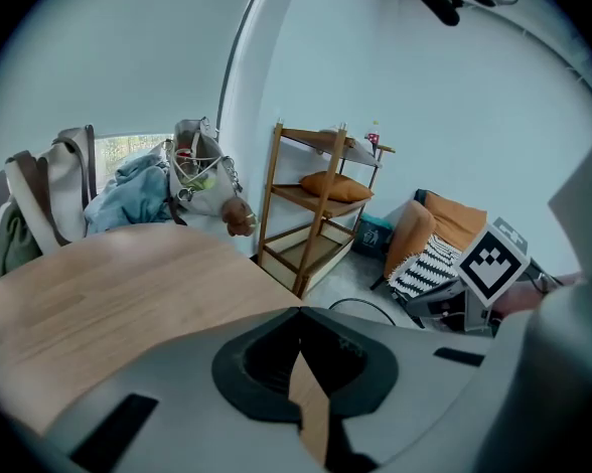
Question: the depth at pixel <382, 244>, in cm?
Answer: Approximately 110.2 cm.

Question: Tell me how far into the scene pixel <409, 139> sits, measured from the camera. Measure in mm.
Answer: Approximately 908 mm.

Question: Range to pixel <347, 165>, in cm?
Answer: Approximately 104.2 cm.

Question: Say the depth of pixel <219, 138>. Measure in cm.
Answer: Approximately 52.7 cm.

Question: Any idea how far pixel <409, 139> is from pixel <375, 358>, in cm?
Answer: Approximately 145.8 cm.

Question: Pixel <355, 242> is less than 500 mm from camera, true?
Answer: Nope.

